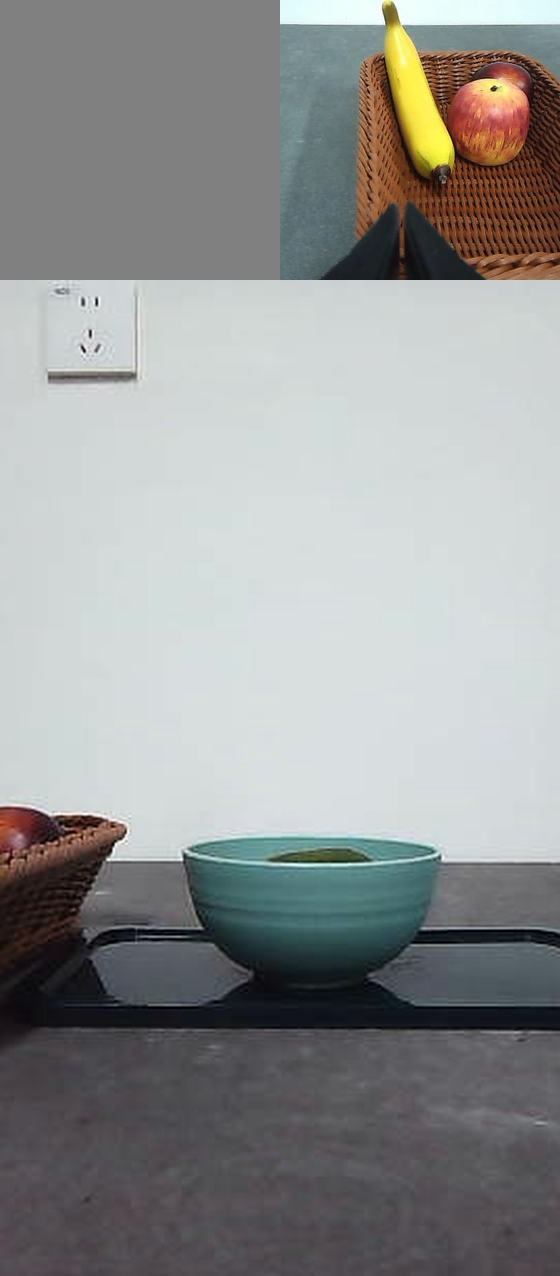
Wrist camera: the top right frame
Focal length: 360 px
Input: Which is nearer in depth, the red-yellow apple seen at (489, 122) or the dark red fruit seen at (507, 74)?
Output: the red-yellow apple
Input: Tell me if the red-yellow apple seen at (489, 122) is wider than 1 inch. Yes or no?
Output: yes
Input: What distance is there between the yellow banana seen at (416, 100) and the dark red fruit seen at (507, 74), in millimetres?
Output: about 96 millimetres
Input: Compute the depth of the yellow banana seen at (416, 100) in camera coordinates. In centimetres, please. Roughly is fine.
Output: about 33 centimetres
